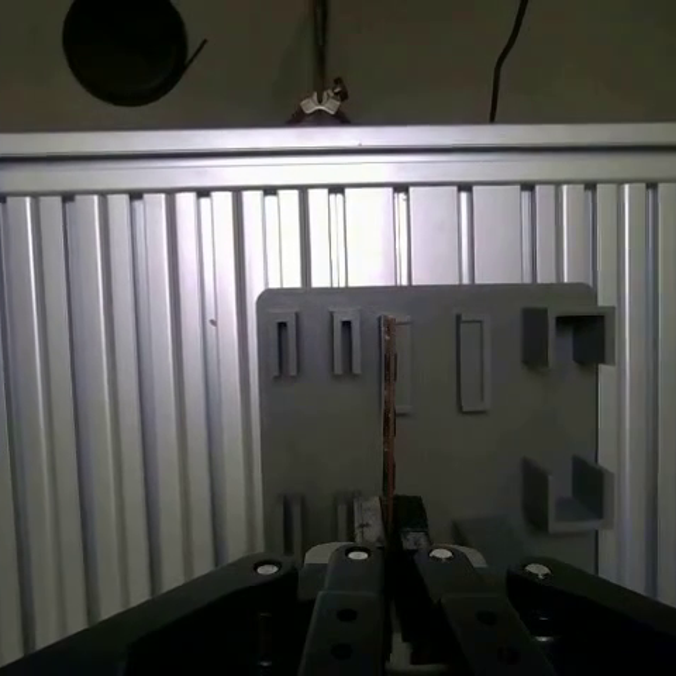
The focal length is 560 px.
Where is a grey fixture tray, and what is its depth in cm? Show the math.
Location: (497, 390)
Opposite edges: (261, 427), (596, 427)
Size in pixels = 596 - 261 = 335 px
True size: about 20.7 cm
Distance from the camera = focal length * true size / size in pixels = 560 * 20.7 / 335 = 34.6 cm
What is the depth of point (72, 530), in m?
0.337
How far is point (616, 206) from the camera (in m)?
0.343
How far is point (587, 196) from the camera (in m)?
0.345
